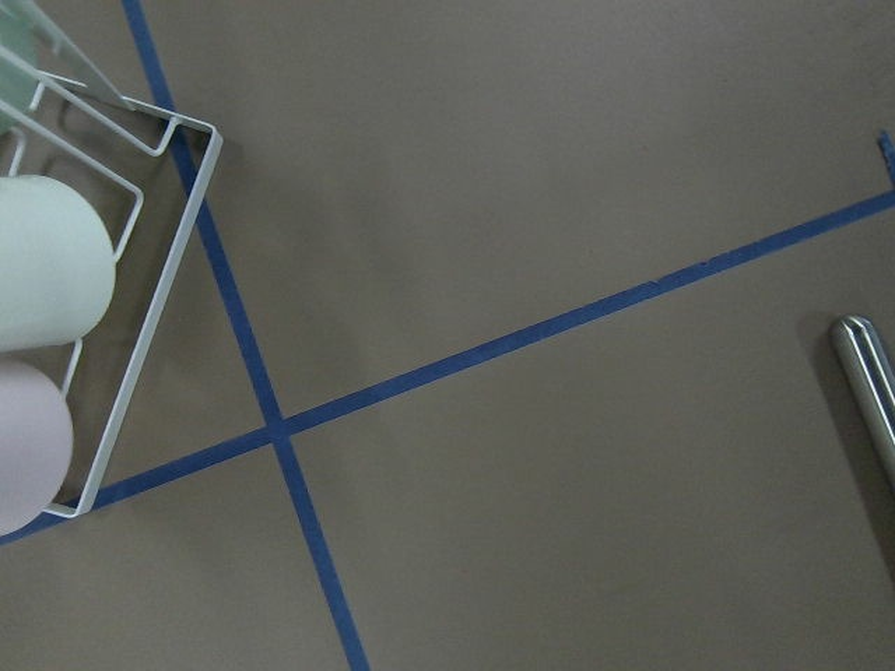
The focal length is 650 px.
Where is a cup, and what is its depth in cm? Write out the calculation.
Location: (58, 257)
Edge pixels: (57, 182), (57, 344)
Span in pixels = 344 − 182 = 162 px
Actual span ≈ 6.9 cm
Distance = focal length × actual span / span in pixels = 650 × 6.9 / 162 = 27.7 cm
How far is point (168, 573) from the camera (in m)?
0.36
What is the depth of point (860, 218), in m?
0.40
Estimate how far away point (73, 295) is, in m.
0.27
